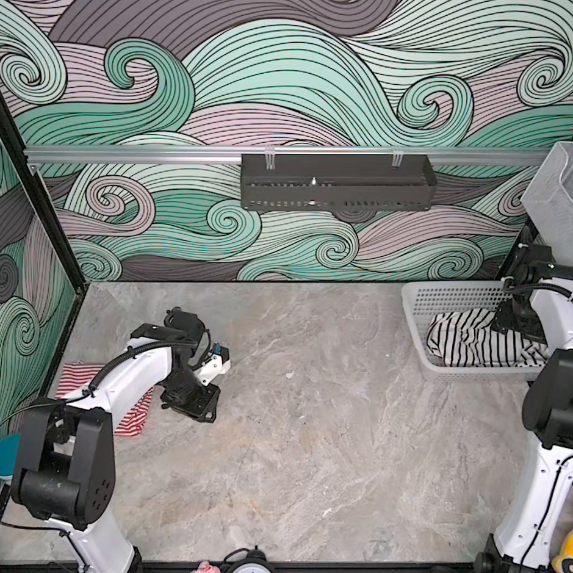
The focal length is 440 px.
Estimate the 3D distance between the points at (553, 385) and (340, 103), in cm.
65.6
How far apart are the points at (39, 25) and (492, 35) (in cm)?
82.0
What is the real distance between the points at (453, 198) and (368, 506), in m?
0.73
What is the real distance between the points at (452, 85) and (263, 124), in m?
0.38
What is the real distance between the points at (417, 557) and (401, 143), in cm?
82.8
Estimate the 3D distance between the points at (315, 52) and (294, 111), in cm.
11.6
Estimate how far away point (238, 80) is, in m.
0.87
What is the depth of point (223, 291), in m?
1.22
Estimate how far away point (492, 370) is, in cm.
98.4
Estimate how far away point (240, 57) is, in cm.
84.0
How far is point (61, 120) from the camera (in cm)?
92.7
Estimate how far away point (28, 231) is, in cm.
103.2
